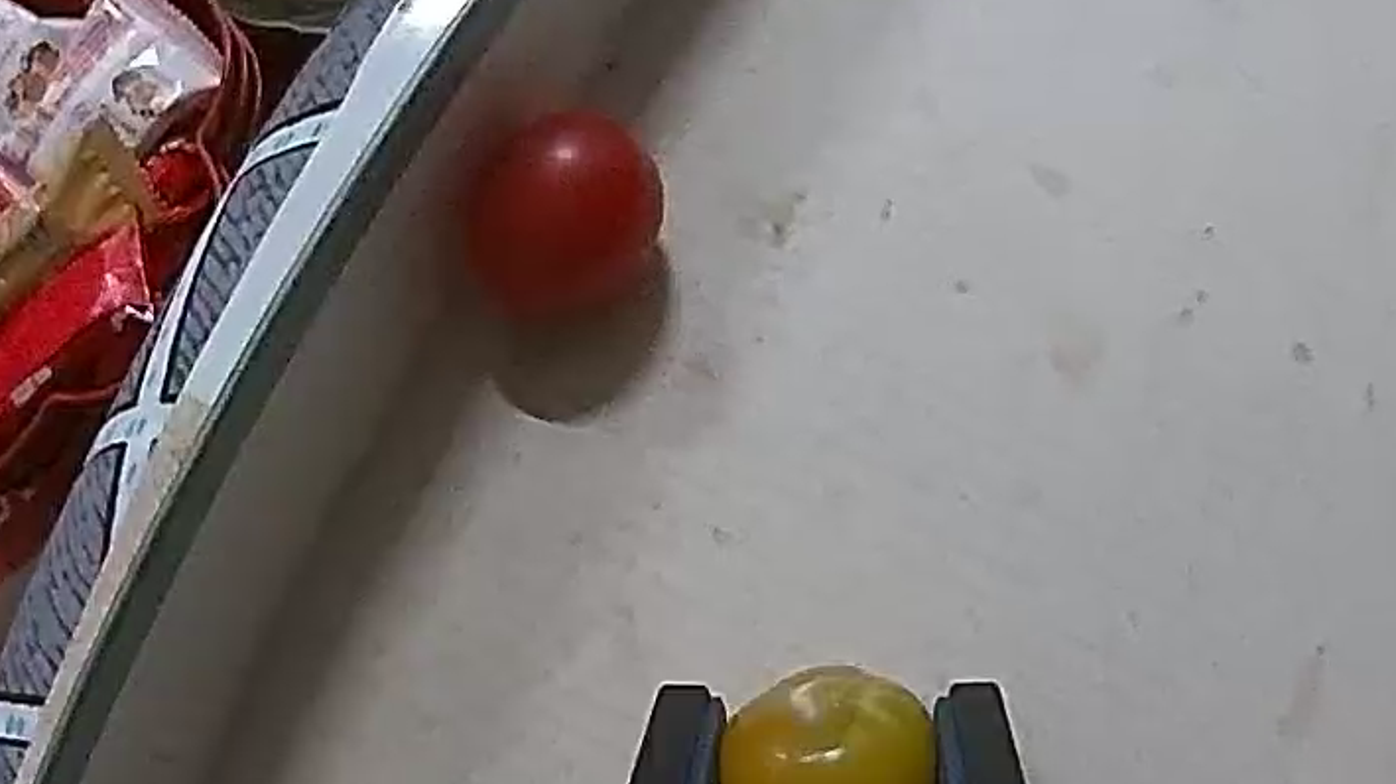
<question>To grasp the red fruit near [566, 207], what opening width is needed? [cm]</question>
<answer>Approx. 2.2 cm.</answer>
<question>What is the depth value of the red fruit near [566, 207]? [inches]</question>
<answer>Approx. 5.0 in.</answer>
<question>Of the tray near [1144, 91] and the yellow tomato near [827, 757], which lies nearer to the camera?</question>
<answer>The yellow tomato.</answer>
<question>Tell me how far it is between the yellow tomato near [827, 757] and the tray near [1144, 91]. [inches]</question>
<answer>Approx. 3.7 in.</answer>
